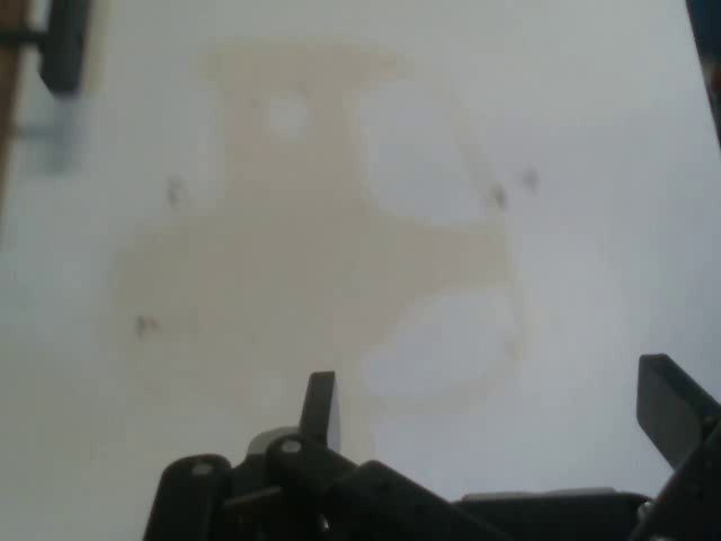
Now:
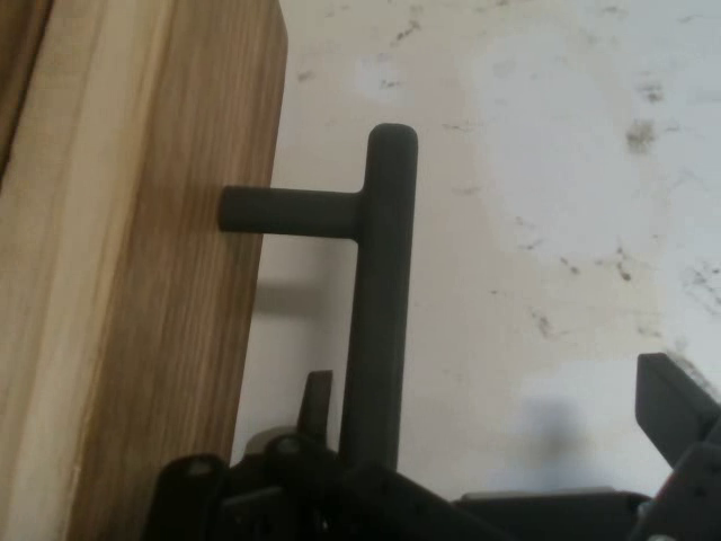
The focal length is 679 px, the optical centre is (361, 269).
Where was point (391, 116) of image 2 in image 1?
out of view
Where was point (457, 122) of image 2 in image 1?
out of view
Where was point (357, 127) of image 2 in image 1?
out of view
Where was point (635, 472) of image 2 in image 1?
[292, 21]
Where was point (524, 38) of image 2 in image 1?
out of view
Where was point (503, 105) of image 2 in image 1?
out of view
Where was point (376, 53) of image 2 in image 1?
out of view
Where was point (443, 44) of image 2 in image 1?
out of view
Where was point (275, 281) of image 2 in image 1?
out of view
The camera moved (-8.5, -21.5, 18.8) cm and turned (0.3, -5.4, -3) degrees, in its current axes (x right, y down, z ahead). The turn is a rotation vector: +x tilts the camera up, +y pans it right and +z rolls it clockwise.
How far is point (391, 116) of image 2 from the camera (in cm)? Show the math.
Match in image 1: out of view, so can't triangulate
Estimated depth ≈ 27.6 cm
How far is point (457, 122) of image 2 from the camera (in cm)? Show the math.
Match in image 1: out of view, so can't triangulate
Estimated depth ≈ 27.3 cm
